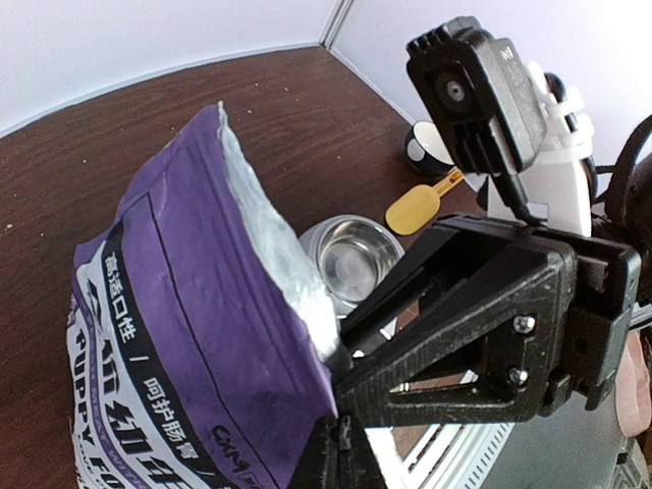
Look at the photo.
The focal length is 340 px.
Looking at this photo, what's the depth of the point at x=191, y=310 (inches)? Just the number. 4.2
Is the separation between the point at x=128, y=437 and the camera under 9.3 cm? nope
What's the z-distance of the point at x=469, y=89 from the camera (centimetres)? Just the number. 9.3
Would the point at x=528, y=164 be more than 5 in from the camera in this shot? nope
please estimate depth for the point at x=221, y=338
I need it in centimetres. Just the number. 10.3
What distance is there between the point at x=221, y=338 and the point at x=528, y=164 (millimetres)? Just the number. 114
